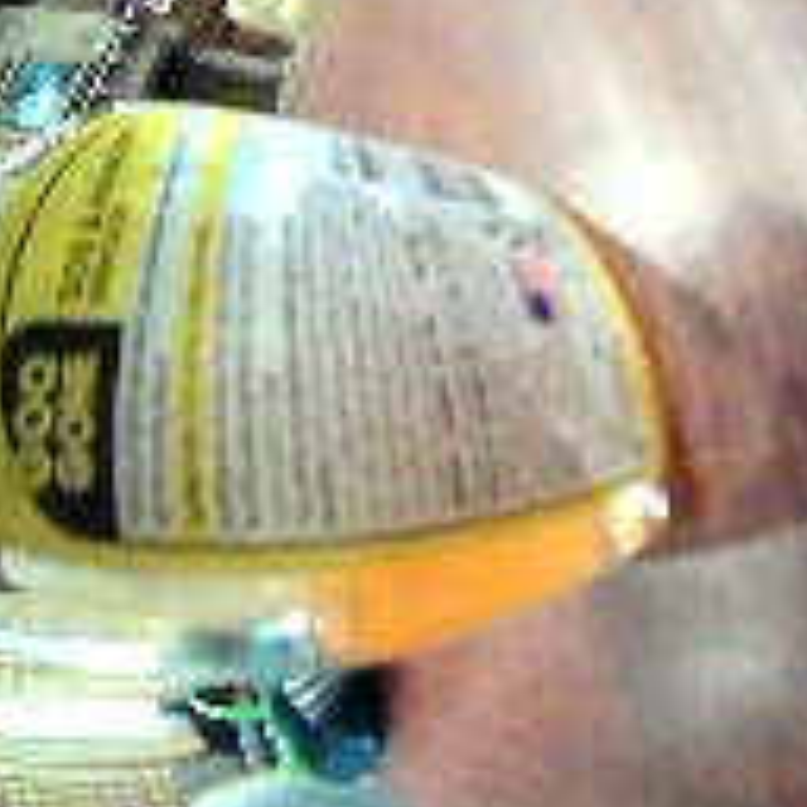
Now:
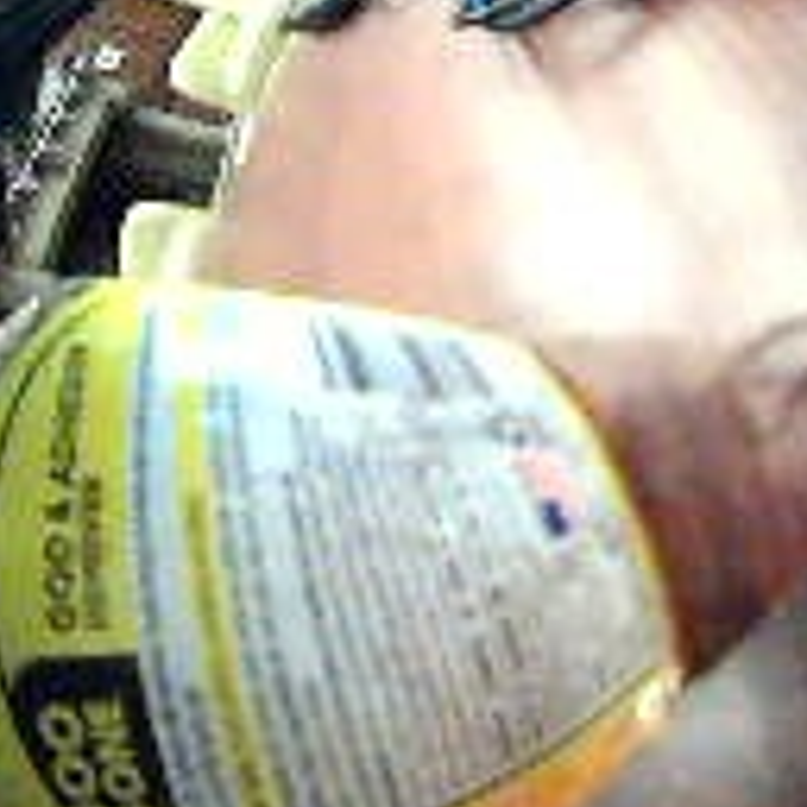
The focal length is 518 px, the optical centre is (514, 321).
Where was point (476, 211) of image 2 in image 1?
[500, 11]
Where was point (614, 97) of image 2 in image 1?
out of view
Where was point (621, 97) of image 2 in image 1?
out of view
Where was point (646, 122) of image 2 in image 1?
out of view
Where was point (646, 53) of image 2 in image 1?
out of view
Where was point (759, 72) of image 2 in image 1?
out of view
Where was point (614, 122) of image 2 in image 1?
out of view
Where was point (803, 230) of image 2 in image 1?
out of view
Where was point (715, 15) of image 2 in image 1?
out of view
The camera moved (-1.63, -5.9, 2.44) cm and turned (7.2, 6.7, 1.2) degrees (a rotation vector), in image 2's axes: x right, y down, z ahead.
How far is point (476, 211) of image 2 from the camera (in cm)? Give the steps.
In image 1: (500, 11)
Lens distortion: too large to triangulate
Estimated depth ≈ 15.6 cm
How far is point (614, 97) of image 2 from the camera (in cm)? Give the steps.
In image 1: out of view, so can't triangulate
Estimated depth ≈ 12.3 cm
